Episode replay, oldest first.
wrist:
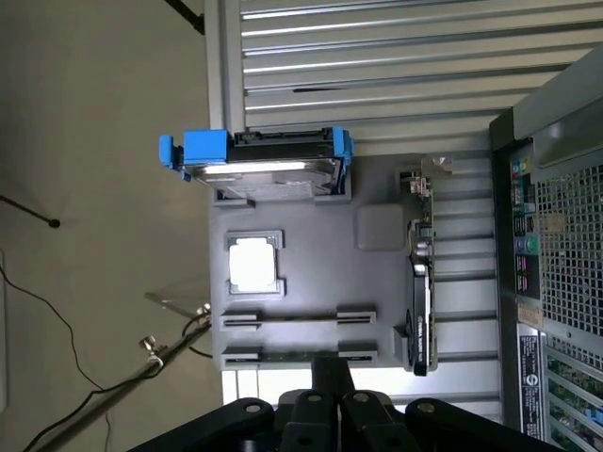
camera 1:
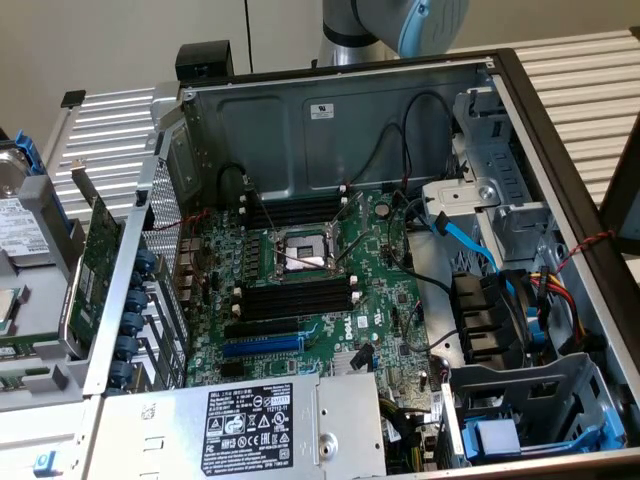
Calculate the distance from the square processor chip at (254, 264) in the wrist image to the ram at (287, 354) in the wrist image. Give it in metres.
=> 0.095m
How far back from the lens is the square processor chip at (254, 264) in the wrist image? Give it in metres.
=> 0.356m
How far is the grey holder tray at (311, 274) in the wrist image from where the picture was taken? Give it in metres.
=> 0.365m
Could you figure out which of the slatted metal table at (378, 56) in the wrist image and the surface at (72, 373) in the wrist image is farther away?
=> the surface at (72, 373) in the wrist image
